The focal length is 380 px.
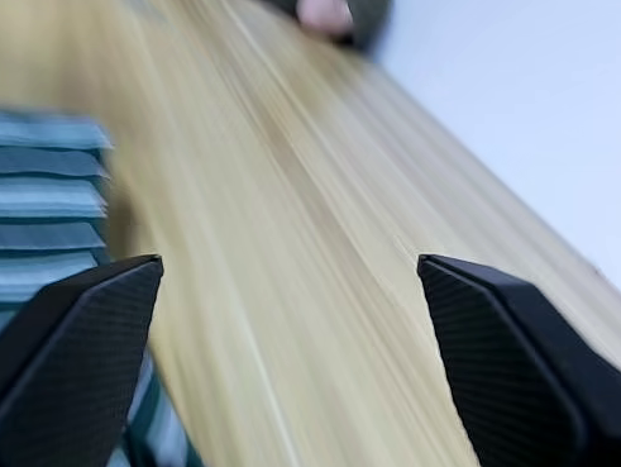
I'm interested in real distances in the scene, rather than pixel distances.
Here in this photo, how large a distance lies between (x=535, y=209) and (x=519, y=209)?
33mm

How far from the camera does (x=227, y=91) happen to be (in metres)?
0.429

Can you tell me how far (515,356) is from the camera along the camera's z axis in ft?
0.211

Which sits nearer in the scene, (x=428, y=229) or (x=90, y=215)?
(x=90, y=215)

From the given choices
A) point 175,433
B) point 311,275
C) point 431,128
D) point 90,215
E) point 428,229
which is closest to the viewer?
point 175,433

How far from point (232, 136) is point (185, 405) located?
10.33 inches

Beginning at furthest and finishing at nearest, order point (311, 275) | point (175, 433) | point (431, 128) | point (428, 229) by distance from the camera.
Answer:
point (431, 128) → point (428, 229) → point (311, 275) → point (175, 433)

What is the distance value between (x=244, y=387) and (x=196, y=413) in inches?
1.06

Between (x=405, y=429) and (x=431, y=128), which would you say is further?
(x=431, y=128)

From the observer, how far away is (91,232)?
0.630ft

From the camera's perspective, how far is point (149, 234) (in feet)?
0.719

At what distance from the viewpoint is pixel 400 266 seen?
351 mm

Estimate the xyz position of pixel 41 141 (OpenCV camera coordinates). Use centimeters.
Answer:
(-15.6, -5.4, 21.6)

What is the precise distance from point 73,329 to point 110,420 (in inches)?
0.95

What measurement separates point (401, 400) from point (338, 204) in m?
0.192

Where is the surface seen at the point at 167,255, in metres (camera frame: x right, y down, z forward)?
(-0.082, 0.012, 0.217)

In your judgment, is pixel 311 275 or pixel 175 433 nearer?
pixel 175 433

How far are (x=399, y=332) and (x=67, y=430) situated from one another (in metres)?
0.247

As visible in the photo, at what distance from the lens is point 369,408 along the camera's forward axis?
0.218 meters

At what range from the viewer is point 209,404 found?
0.170 meters

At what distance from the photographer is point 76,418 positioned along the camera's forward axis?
0.063 metres

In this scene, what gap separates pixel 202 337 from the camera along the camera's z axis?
19.2 cm

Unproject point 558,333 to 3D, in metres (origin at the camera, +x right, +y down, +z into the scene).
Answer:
(0.040, 0.016, 0.064)
